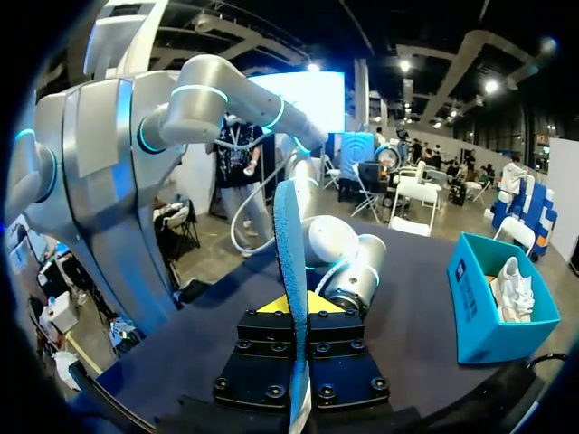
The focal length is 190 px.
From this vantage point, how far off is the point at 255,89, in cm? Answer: Roughly 34.2 cm.
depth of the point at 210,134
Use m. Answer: Roughly 0.297 m.
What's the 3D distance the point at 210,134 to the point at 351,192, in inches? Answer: Roughly 131.4 in.
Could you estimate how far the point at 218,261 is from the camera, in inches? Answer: Roughly 71.2 in.
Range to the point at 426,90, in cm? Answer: Roughly 374.6 cm.
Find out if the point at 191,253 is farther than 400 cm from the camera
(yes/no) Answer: No.
